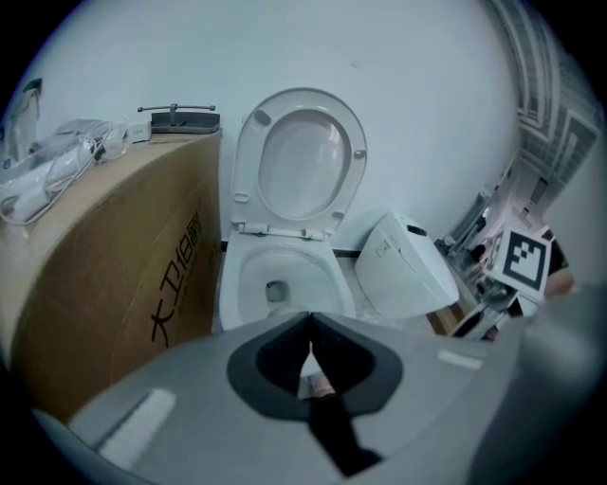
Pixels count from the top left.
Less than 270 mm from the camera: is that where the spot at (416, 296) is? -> No.
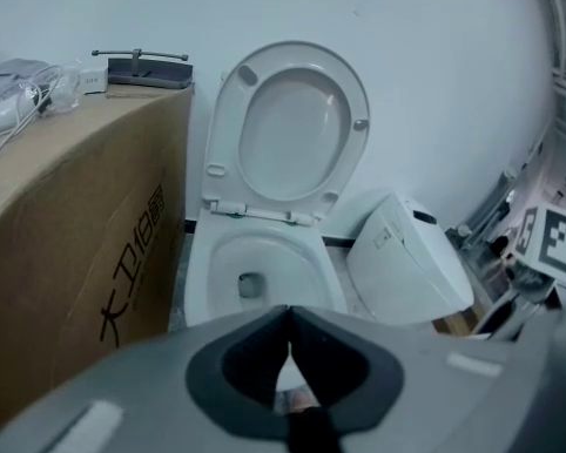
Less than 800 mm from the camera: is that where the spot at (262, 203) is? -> Yes.
